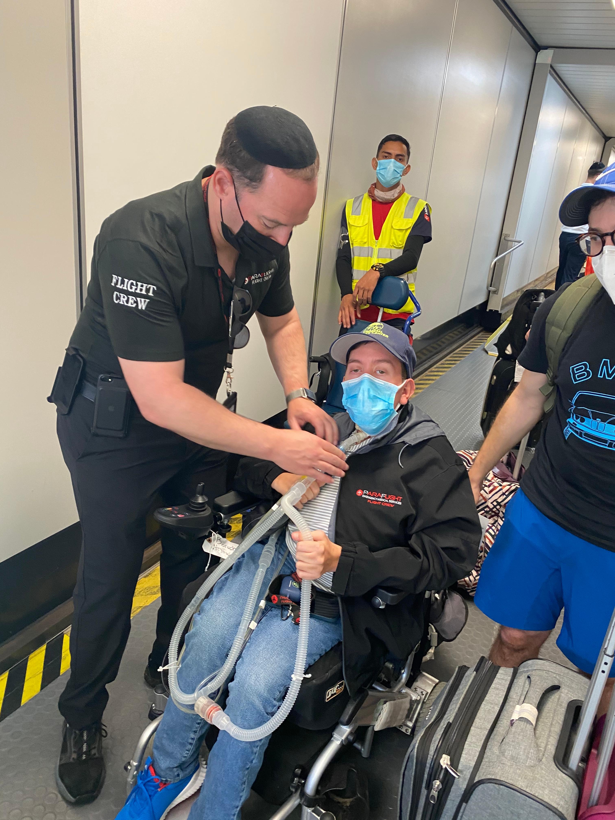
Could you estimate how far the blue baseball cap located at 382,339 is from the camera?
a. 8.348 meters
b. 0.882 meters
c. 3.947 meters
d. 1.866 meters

d.

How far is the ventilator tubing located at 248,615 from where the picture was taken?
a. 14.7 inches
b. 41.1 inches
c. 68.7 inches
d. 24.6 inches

c.

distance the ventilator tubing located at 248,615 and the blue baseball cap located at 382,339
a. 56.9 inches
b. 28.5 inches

b.

